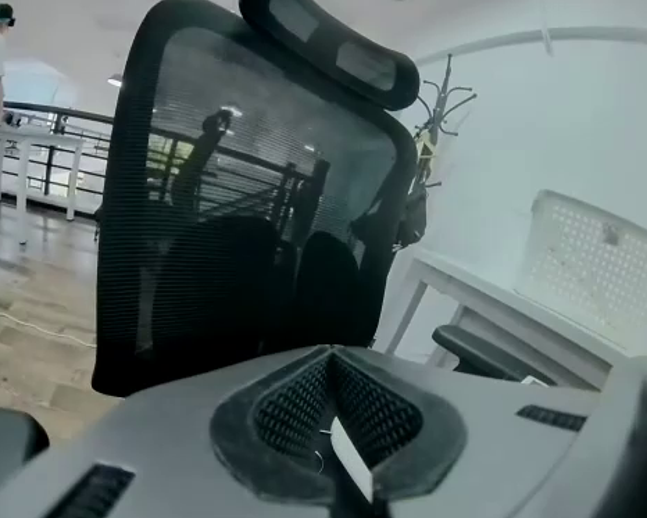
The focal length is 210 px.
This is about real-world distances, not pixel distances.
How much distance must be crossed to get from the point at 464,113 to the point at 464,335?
1285 mm

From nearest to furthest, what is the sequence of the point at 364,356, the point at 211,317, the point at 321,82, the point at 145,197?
the point at 364,356 → the point at 145,197 → the point at 211,317 → the point at 321,82

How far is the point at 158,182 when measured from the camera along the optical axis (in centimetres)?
17.4

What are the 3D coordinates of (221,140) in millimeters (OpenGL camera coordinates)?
(-118, 133, -206)

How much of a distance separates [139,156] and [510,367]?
541 mm

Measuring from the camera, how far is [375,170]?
0.36 meters

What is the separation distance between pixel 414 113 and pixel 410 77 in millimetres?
1259

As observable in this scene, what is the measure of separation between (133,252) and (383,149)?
16.56 inches

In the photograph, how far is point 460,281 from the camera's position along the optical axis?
402 millimetres

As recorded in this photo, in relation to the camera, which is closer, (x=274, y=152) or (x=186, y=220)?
(x=186, y=220)

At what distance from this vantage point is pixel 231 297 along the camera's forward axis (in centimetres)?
24.2

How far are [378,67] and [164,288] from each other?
476 millimetres

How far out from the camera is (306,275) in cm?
30.6

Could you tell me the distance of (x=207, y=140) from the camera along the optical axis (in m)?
0.20

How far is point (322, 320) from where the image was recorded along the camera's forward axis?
1.120 feet

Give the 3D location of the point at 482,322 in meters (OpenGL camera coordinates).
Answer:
(0.330, -0.140, -0.372)

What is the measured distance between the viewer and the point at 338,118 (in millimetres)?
303

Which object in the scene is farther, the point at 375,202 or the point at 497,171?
the point at 497,171

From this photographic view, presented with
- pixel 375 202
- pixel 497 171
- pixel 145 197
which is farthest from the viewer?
pixel 497 171

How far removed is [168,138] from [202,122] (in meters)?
0.04

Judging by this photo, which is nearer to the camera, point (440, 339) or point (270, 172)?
point (270, 172)

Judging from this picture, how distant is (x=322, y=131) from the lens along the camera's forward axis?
29.0cm

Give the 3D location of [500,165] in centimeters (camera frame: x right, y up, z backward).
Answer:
(85.2, 43.2, -76.7)
